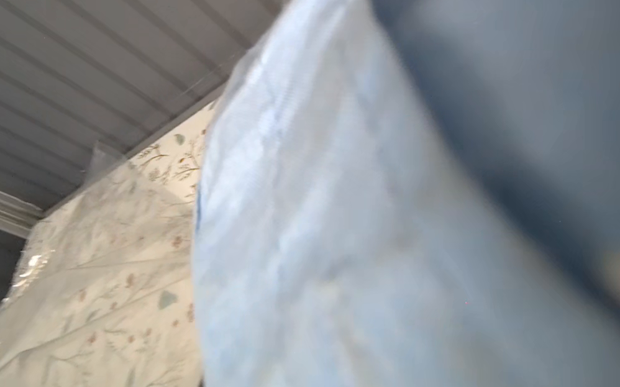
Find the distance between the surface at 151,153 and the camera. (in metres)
0.53 metres, roughly.
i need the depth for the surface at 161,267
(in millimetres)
Approximately 422 millimetres.
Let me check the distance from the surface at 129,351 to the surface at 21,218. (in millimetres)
~509 millimetres
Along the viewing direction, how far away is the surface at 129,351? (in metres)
Close to 0.40 metres.
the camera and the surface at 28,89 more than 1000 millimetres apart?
no
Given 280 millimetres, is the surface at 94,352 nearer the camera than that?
no
